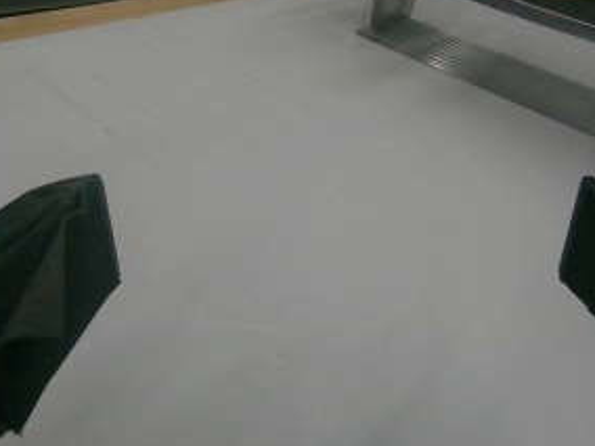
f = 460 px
In this picture, how far from the camera is the spot at pixel <36, 36>?
Options: 666 millimetres | 368 millimetres | 204 millimetres | 1205 millimetres

368 millimetres

In this picture, how far from the camera is the spot at pixel <290, 88>?
Options: 76 millimetres | 162 millimetres | 348 millimetres | 745 millimetres

348 millimetres

In this picture, how far from the camera is the spot at pixel <369, 365>?
Options: 112 millimetres | 459 millimetres | 286 millimetres | 179 millimetres

179 millimetres

In this picture, how far from the camera is the spot at pixel <273, 7>?
Options: 487 millimetres | 232 millimetres | 1019 millimetres

487 millimetres

In this picture, how far from the camera is the spot at pixel <420, 419>?
Options: 248 millimetres | 164 millimetres | 109 millimetres

164 millimetres

In this picture, how far from the camera is the spot at pixel <53, 409>?
Options: 155 millimetres | 111 millimetres

155 millimetres

Where along the depth axis is the spot at pixel <554, 11>, counting from the camera?
Options: 80 millimetres | 160 millimetres | 323 millimetres

323 millimetres

Can you estimate how far the spot at pixel <554, 11> is from the spot at pixel <290, 88>?
Options: 315 millimetres | 203 millimetres

203 millimetres

